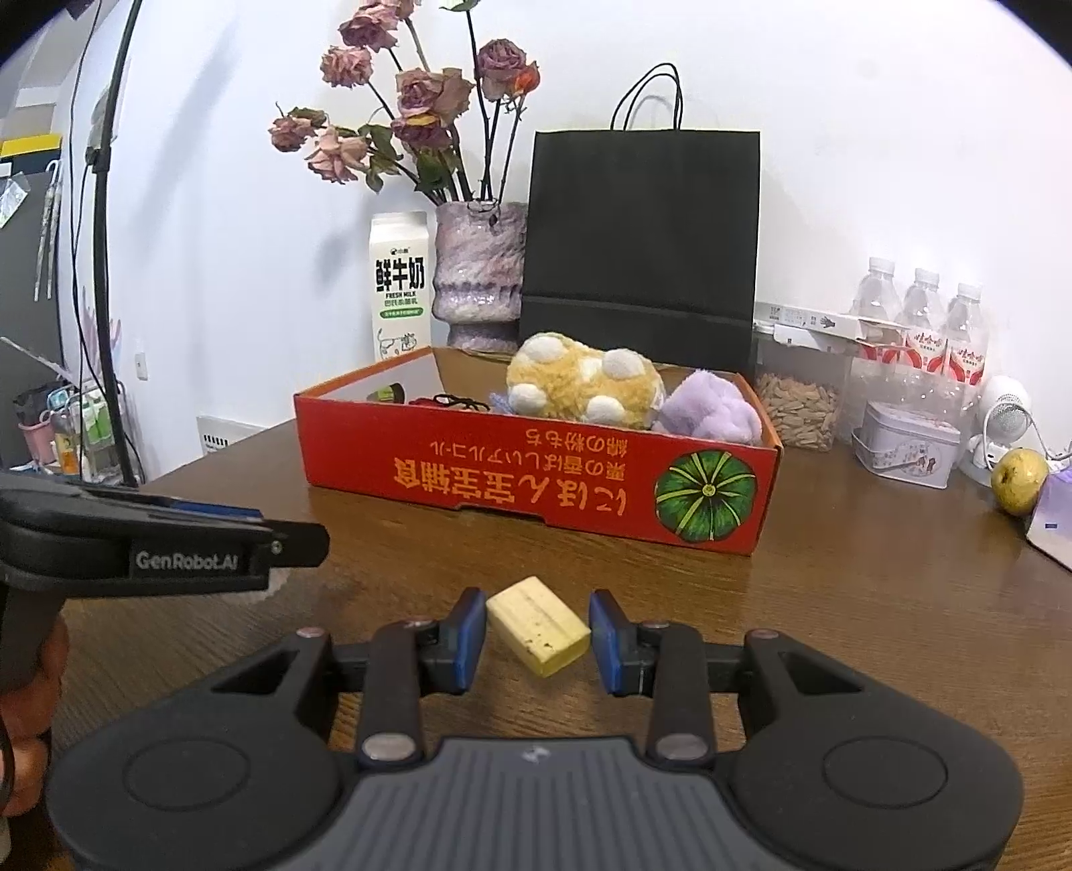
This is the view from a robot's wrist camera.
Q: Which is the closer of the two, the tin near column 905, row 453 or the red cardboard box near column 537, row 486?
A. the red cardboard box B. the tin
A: A
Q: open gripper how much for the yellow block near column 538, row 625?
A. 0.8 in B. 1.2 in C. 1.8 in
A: A
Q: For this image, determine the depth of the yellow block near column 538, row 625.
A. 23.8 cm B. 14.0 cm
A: B
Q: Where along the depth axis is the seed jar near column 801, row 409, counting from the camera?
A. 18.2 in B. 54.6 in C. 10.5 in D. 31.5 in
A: A
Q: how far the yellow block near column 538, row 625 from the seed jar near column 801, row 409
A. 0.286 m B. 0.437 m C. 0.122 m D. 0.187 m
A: B
